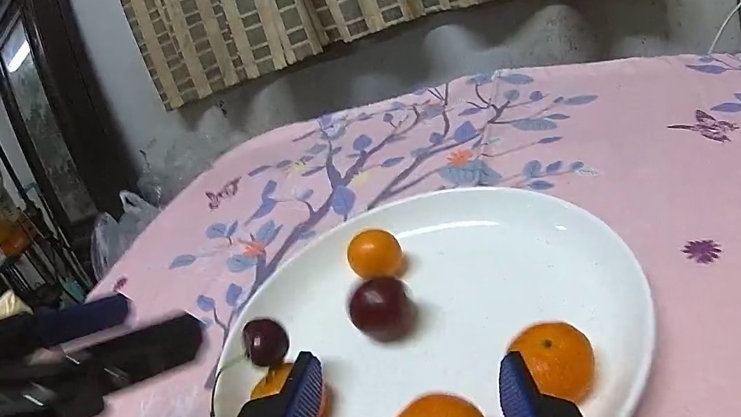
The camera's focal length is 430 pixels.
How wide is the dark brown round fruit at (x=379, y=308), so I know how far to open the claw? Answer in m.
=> 0.037 m
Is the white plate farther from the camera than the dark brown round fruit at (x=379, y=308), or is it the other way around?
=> the white plate
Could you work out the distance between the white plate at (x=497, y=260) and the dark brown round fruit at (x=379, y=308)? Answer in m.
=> 0.090 m
